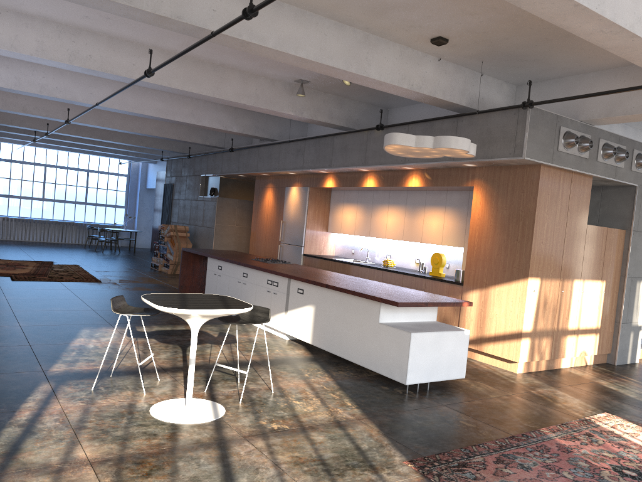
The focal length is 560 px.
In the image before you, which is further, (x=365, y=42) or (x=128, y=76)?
(x=128, y=76)

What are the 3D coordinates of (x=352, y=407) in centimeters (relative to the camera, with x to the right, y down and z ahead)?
(7, 145, 525)

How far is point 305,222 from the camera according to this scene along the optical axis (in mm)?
11578

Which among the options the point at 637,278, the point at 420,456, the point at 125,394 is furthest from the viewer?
the point at 637,278

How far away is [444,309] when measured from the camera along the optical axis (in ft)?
27.2

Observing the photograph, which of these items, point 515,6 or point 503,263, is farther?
point 503,263

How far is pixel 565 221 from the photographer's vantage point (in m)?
7.46

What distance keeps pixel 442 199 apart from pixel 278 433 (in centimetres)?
571

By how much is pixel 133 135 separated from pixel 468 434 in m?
14.2

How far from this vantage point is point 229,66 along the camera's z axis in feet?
28.1

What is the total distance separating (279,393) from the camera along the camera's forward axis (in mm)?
5437

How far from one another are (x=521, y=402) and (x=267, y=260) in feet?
16.4

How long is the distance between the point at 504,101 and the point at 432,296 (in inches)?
129

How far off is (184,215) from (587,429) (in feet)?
43.7

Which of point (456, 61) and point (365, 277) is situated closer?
point (456, 61)

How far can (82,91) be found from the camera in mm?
10035

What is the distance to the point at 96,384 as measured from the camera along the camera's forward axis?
204 inches

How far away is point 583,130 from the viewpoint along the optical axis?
7.32 metres

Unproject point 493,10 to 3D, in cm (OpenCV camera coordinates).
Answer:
(148, -241, 552)

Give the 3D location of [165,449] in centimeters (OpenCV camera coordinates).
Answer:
(-127, 139, 393)

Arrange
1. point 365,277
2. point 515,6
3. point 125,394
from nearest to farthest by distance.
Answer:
1. point 125,394
2. point 515,6
3. point 365,277

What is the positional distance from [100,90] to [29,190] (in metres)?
13.4

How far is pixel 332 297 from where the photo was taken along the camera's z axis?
696 centimetres
